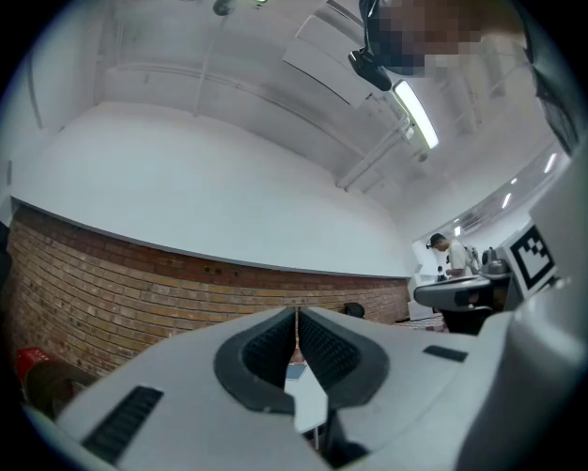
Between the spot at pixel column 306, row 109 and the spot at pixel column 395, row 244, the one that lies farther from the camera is the spot at pixel column 395, row 244.
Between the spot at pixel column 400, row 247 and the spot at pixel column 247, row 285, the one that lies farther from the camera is the spot at pixel column 400, row 247.
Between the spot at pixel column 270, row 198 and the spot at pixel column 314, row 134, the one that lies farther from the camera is the spot at pixel column 314, row 134.
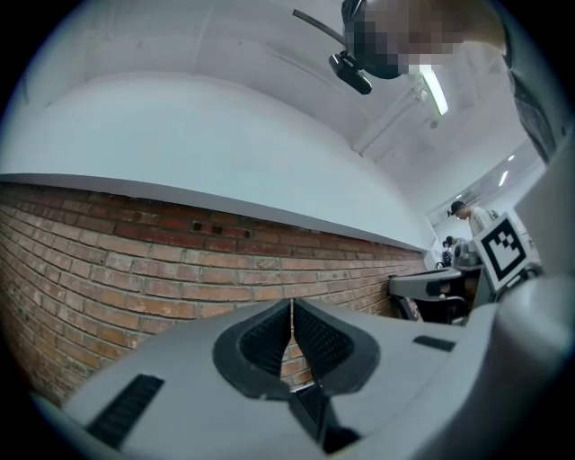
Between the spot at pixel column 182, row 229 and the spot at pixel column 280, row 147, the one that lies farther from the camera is the spot at pixel column 280, row 147.
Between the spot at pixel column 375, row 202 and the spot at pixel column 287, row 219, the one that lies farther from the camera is the spot at pixel column 375, row 202.
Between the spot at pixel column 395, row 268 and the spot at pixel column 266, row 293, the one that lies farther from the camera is the spot at pixel column 395, row 268.
